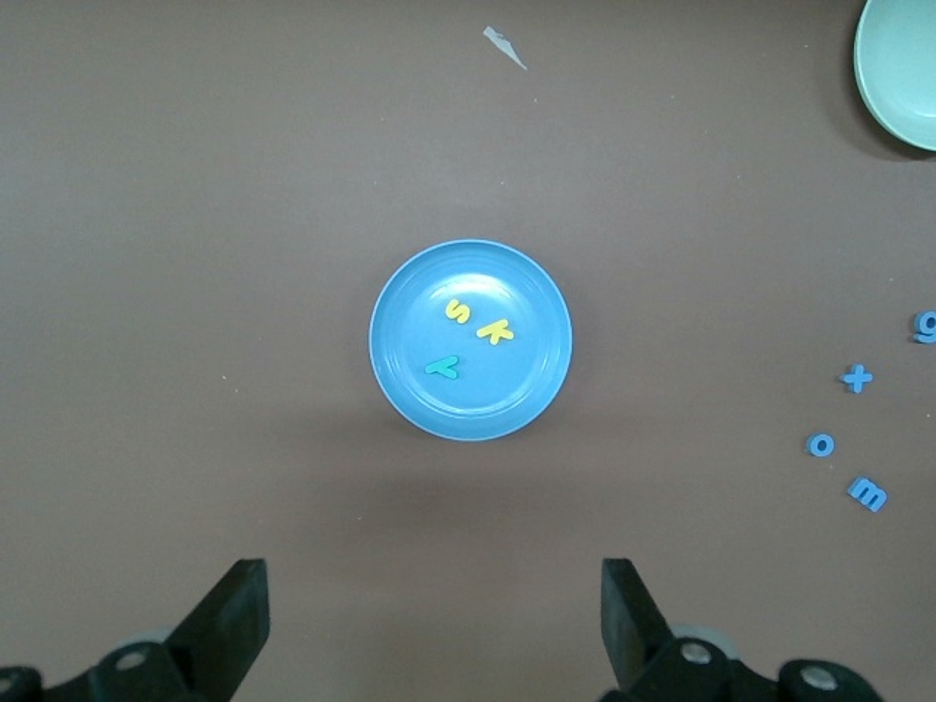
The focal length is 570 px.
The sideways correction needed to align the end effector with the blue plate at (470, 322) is 0.007 metres right.
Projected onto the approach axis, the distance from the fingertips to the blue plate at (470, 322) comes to 0.410 metres.
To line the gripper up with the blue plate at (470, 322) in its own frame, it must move 0.061 metres up.
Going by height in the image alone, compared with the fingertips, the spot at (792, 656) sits lower.
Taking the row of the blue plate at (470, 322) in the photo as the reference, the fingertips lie below it.
